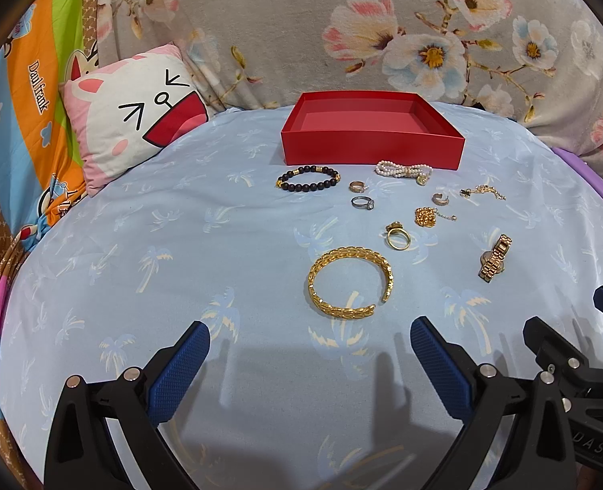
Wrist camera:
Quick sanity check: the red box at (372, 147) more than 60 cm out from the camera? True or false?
false
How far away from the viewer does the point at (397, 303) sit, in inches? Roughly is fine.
Roughly 6 in.
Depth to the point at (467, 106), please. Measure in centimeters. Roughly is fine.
The camera is 48 cm from the point at (467, 106).
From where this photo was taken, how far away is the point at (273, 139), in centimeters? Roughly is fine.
Roughly 40 cm.
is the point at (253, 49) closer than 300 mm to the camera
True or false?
false
